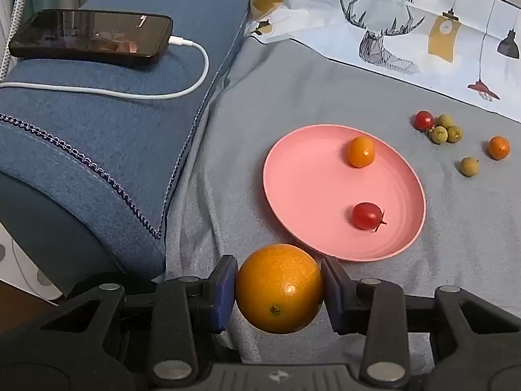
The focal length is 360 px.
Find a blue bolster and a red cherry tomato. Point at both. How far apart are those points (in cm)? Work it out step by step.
Blue bolster: at (105, 133), depth ≈ 25.6 cm
Red cherry tomato: at (366, 215), depth ≈ 38.9 cm
Gap in the image plane ≈ 24.1 cm
Depth gap = 38.9 - 25.6 = 13.3 cm
Total distance = √(gap in the image plane² + depth gap²) = √(24.1² + 13.3²) = 27.5 cm
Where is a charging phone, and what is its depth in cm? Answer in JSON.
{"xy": [91, 36], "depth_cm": 28.7}
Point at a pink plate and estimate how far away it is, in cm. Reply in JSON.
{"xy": [315, 186], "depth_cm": 42.8}
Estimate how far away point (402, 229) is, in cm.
40.2
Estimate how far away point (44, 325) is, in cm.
6.8
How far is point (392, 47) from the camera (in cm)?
66.8
